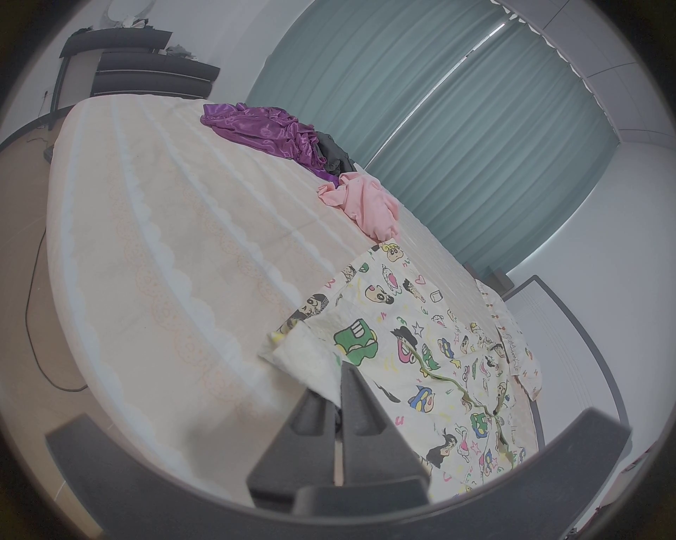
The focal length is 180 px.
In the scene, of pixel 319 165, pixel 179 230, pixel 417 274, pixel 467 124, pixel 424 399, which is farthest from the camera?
pixel 467 124

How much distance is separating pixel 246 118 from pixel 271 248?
370 mm

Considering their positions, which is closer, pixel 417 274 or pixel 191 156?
pixel 191 156

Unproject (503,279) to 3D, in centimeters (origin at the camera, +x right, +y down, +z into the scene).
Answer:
(149.4, 8.2, 128.4)

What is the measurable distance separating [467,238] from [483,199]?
36.9cm

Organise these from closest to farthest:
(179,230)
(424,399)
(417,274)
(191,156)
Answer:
1. (179,230)
2. (424,399)
3. (191,156)
4. (417,274)

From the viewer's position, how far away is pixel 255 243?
0.18 metres

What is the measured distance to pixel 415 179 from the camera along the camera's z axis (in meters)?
1.37

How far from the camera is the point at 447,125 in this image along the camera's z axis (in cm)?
107.0

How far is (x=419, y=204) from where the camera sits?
1.45m

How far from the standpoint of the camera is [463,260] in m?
1.53

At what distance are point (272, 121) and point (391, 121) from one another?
134.2cm

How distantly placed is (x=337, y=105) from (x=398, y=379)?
1.92m

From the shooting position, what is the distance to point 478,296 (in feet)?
2.92

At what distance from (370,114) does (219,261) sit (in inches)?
68.65

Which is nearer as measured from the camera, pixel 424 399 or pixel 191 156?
pixel 424 399

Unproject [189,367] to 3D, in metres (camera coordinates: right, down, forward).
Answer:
(-0.089, 0.059, 0.083)

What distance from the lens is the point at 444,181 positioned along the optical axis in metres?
1.29

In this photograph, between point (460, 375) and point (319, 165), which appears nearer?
point (460, 375)

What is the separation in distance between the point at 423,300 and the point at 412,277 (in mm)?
53

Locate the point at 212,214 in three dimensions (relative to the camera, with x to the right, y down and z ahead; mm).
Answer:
(-132, -59, 165)

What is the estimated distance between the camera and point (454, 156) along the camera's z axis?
3.831ft

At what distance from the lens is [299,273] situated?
0.19 meters
